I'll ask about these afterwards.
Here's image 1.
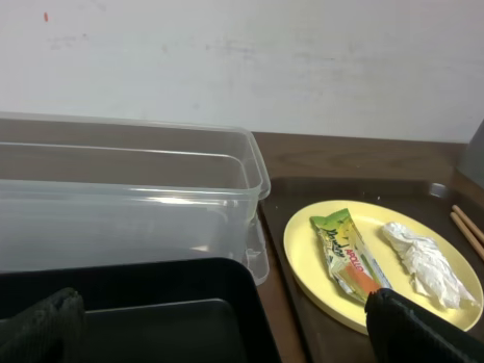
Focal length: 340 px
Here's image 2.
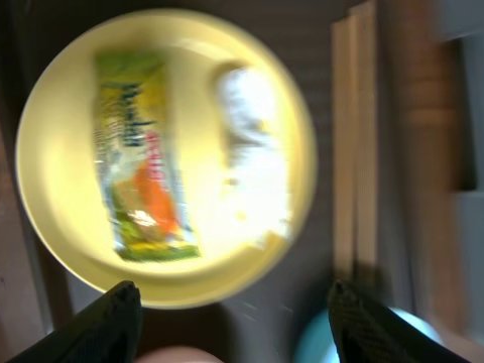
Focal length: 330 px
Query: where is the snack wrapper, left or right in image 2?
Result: Left.
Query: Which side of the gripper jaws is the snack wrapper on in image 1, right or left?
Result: Right.
